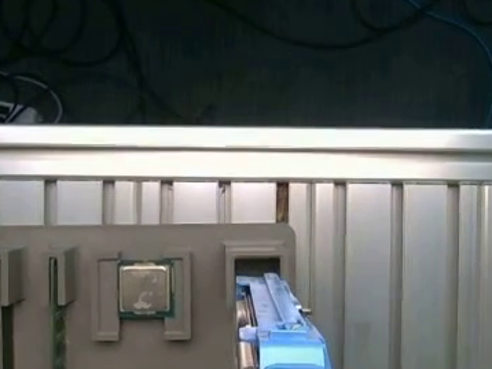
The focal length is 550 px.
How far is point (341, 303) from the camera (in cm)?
37.6
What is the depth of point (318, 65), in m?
1.20
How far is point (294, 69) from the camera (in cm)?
120.2
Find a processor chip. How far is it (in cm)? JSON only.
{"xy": [144, 280], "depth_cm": 35.1}
